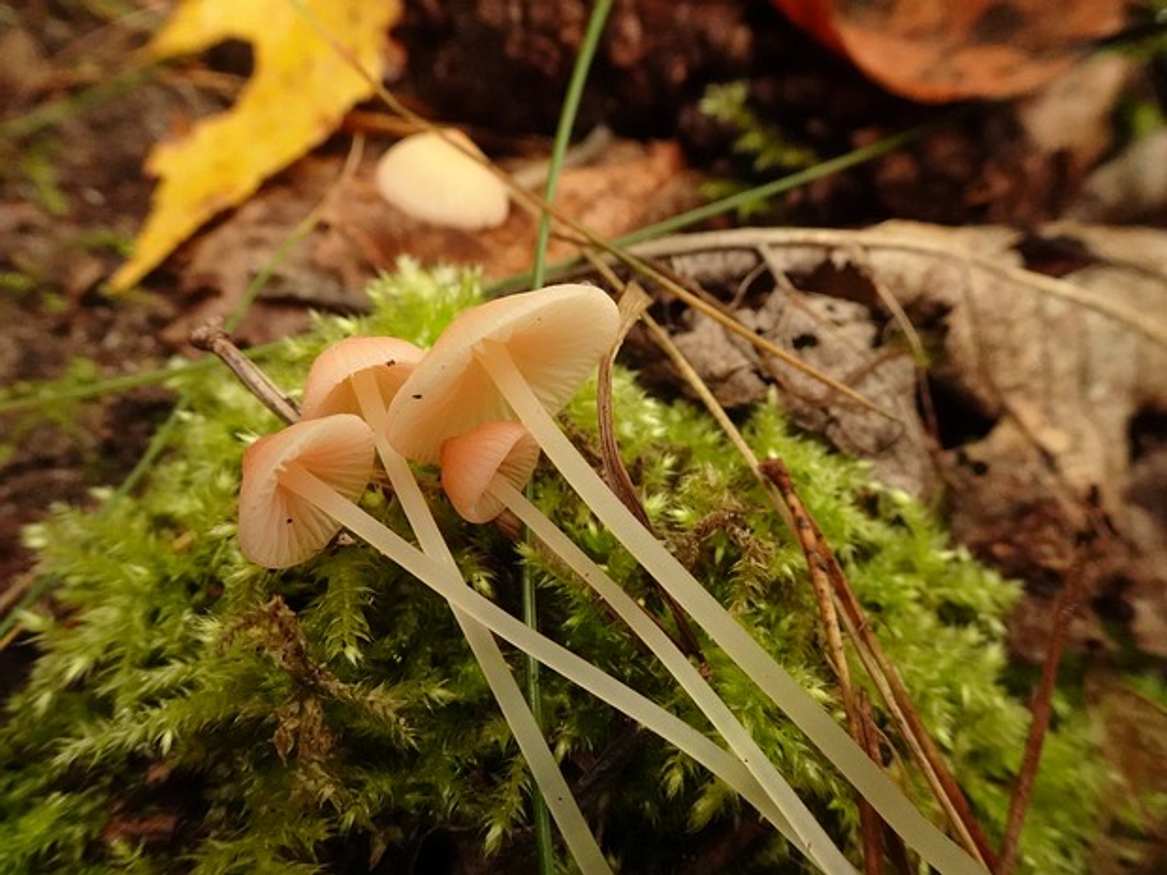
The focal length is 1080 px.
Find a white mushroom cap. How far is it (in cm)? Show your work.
Pixel: (529, 343)
Endpoints: (388, 429), (610, 300)
Size in the image = sqrt((610 - 388)^2 + (429 - 300)^2) = 257 px
Physical size ≈ 1.5 cm
Distance = focal length * physical size / size in the image = 1080 * 1.5 / 257 = 6.3 cm
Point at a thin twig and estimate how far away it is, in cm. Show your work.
Pixel: (893, 693)
Endpoints: (768, 460), (991, 866)
Size in the image = sqrt((991 - 768)^2 + (866 - 460)^2) = 463 px
Physical size ≈ 2.7 cm
Distance = focal length * physical size / size in the image = 1080 * 2.7 / 463 = 6.3 cm
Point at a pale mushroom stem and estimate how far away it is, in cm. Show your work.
Pixel: (533, 640)
Endpoints: (285, 471), (785, 821)
Size in the image = sqrt((785 - 285)^2 + (821 - 471)^2) = 610 px
Physical size ≈ 3.3 cm
Distance = focal length * physical size / size in the image = 1080 * 3.3 / 610 = 5.8 cm
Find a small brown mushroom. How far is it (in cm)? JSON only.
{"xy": [287, 509], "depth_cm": 6.2}
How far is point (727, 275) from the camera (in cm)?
9.0
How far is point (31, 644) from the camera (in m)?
0.073
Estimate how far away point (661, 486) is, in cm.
7.2
